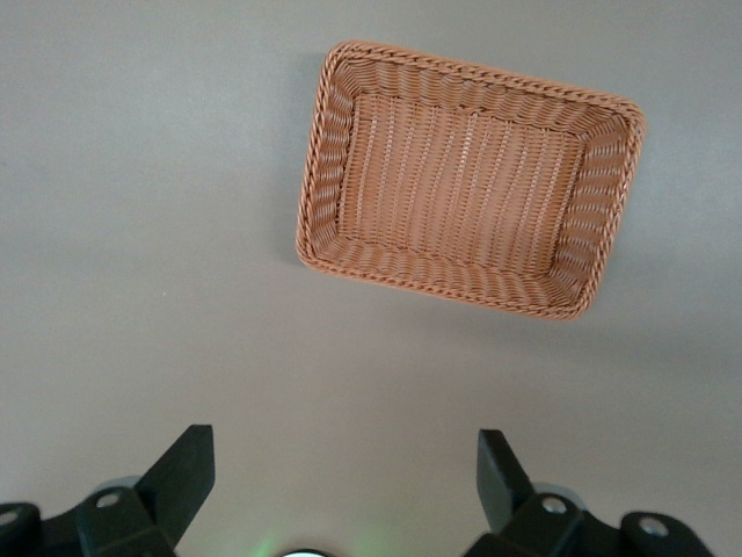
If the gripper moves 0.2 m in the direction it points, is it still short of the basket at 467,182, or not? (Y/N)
Y.
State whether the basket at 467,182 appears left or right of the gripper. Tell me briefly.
The basket at 467,182 lies to the gripper's right.
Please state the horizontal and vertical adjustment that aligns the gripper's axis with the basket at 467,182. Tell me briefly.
Go 0.121 m right and 0.150 m up.
